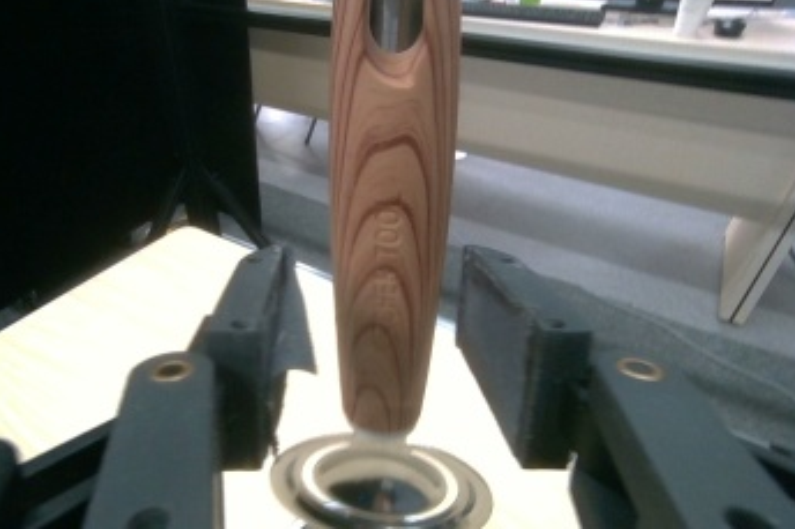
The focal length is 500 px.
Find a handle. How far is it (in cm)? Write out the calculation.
Location: (394, 86)
Edge pixels: (331, 204), (447, 204)
Span in pixels = 447 - 331 = 116 px
Actual span ≈ 2.1 cm
Depth = focal length · actual span / span in pixels = 500 · 2.1 / 116 = 9.1 cm
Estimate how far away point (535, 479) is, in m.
0.408
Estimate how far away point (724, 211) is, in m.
1.264
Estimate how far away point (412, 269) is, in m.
0.095
